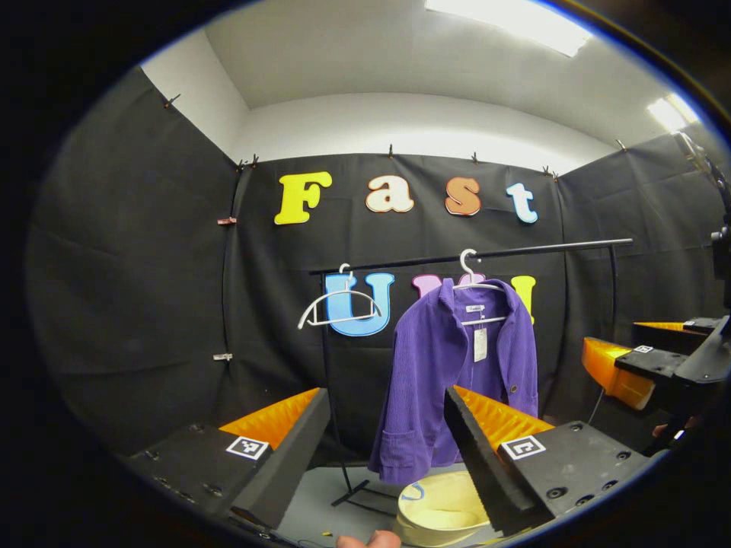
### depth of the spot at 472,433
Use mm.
79 mm

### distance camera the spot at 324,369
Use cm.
104.0 cm

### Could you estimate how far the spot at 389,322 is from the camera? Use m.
1.054 m

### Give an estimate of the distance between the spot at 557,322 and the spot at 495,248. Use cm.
64.0 cm

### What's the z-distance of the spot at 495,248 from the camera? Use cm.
111.7 cm

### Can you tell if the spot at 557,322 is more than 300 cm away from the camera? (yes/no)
no

